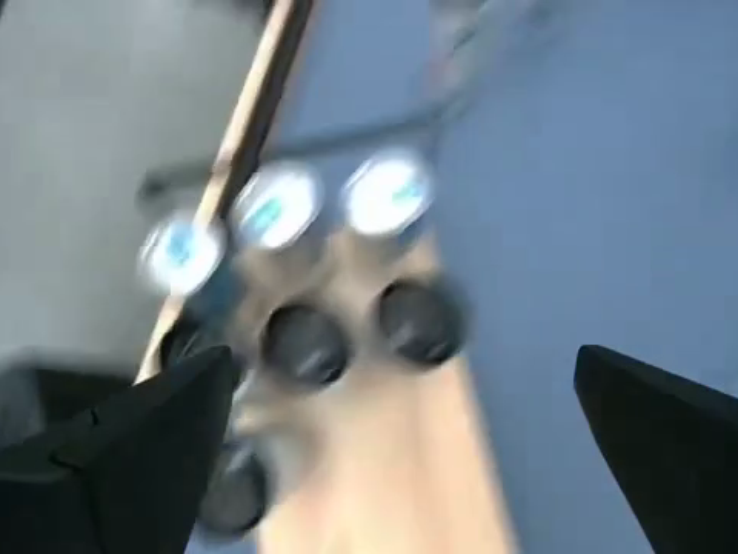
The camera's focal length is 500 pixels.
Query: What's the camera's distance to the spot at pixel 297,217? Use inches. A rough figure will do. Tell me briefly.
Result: The spot at pixel 297,217 sits 13 inches from the camera.
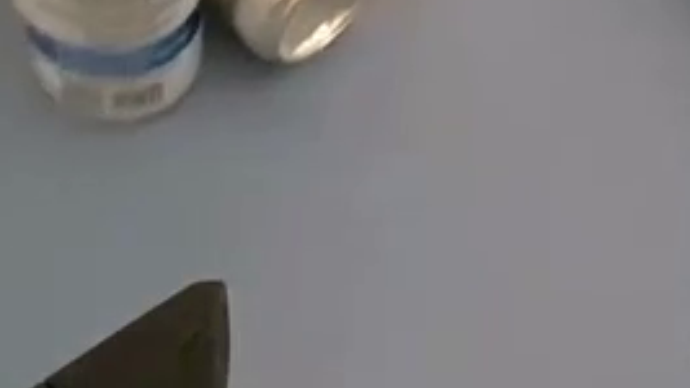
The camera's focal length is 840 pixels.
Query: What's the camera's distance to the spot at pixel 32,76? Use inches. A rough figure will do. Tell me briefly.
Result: The spot at pixel 32,76 sits 11 inches from the camera.
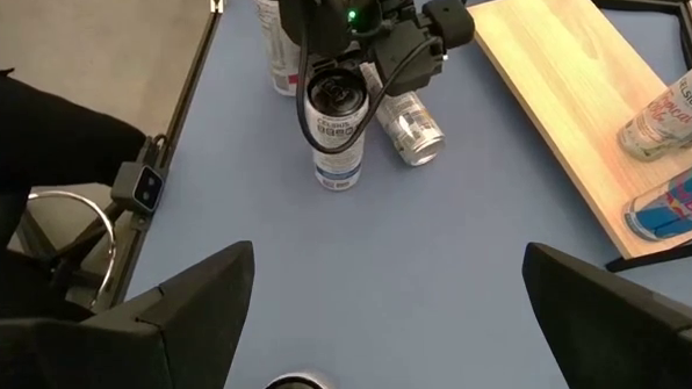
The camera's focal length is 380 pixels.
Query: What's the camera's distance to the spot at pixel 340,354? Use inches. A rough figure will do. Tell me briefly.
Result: The spot at pixel 340,354 sits 15 inches from the camera.
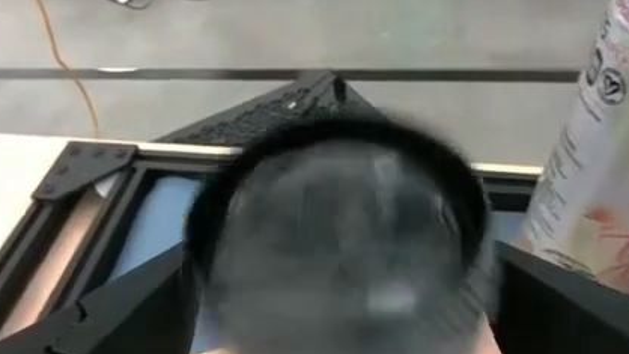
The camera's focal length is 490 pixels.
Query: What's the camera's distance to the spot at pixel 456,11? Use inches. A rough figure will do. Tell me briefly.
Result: The spot at pixel 456,11 sits 79 inches from the camera.
